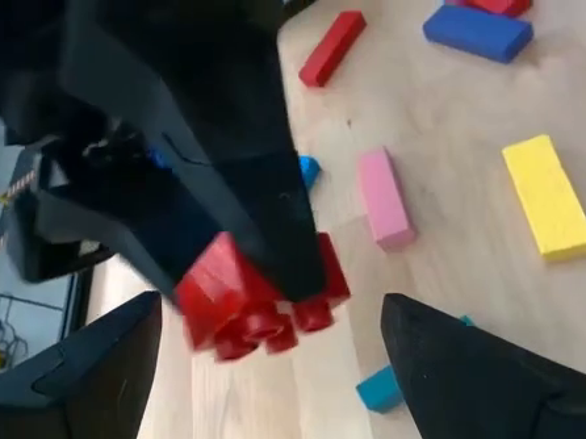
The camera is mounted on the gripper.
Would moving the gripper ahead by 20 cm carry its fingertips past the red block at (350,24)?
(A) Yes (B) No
B
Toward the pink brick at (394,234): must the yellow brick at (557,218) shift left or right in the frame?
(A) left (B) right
A
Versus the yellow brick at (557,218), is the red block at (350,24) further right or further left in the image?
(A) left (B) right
A
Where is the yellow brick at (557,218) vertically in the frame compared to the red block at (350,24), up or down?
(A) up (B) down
B
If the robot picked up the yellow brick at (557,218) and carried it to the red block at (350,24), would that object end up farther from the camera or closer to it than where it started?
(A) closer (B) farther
B
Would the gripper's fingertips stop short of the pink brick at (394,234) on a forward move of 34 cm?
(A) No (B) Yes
A
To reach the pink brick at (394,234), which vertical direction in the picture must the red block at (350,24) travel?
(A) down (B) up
A
